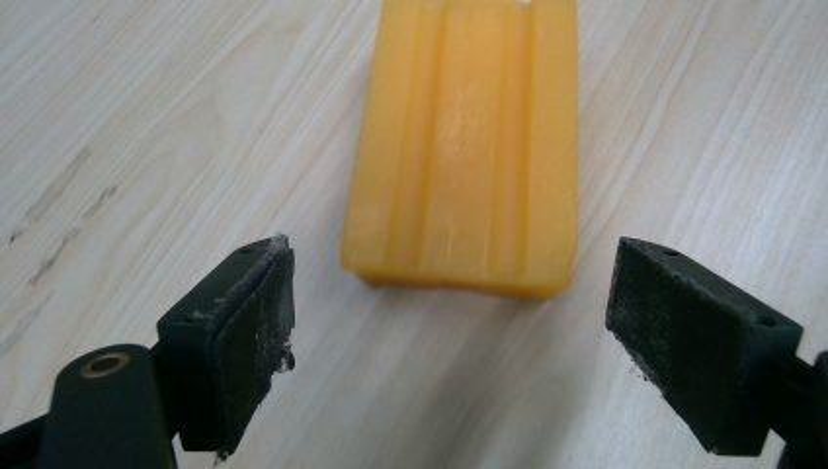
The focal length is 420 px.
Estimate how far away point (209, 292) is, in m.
0.07
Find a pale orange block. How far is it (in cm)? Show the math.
Location: (461, 219)
Edges: (360, 148), (575, 148)
Apparent size = 575 - 360 = 215 px
Physical size ≈ 6.8 cm
Distance = focal length * physical size / apparent size = 420 * 6.8 / 215 = 13.3 cm
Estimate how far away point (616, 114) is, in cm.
16.4
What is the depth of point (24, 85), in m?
0.21
